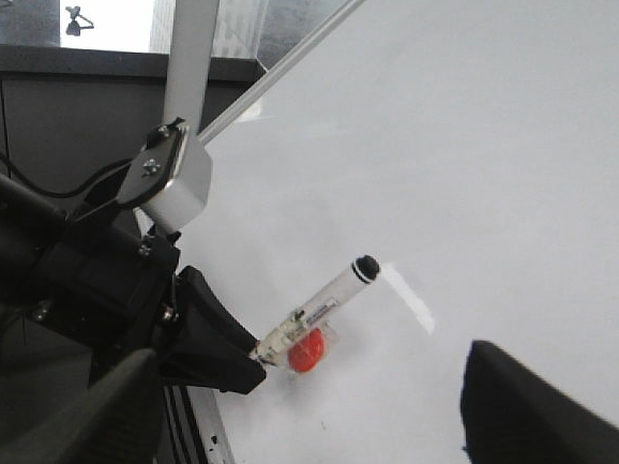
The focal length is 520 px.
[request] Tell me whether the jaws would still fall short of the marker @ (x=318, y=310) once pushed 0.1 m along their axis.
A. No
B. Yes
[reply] B
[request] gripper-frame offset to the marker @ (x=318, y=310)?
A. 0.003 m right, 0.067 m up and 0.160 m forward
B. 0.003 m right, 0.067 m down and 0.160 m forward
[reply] B
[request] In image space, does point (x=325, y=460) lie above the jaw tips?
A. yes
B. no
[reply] B
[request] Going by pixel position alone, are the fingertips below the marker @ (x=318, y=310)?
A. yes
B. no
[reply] A
